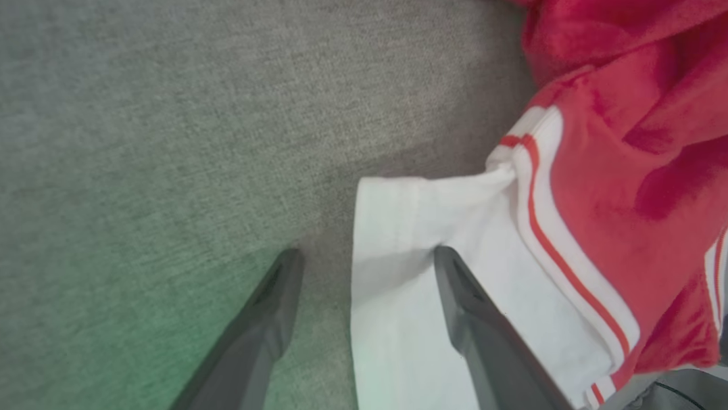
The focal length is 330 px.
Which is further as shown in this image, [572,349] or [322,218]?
[572,349]

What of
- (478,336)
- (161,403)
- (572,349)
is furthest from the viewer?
(572,349)

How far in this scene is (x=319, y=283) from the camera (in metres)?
0.103

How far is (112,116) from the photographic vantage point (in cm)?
8.3

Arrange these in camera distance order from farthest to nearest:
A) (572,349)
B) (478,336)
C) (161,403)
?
(572,349) → (161,403) → (478,336)

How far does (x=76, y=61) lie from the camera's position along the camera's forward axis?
7.9cm

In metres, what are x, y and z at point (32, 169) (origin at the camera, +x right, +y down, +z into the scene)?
(-0.080, -0.009, 0.079)

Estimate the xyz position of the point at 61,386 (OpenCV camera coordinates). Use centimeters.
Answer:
(-7.9, 4.8, 8.5)

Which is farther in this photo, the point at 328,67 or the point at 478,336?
the point at 328,67

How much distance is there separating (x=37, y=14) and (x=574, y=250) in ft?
0.560

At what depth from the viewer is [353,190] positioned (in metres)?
0.103

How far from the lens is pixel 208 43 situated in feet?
0.287

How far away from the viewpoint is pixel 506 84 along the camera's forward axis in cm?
11.6

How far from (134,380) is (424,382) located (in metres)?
0.089

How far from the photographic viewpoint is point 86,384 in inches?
3.43

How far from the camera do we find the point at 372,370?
0.112m

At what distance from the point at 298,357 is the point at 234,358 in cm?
4.3

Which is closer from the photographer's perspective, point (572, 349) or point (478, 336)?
point (478, 336)

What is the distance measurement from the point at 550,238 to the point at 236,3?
0.399ft

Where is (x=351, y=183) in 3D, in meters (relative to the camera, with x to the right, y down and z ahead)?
(-0.004, -0.007, 0.102)

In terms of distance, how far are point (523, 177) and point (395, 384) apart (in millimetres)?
82

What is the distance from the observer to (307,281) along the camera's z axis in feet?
0.335

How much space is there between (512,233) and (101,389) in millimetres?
130
